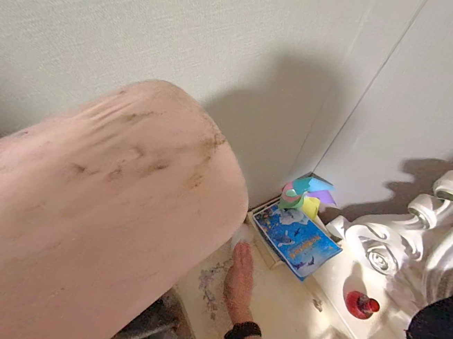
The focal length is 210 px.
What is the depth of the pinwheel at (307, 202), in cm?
61.3
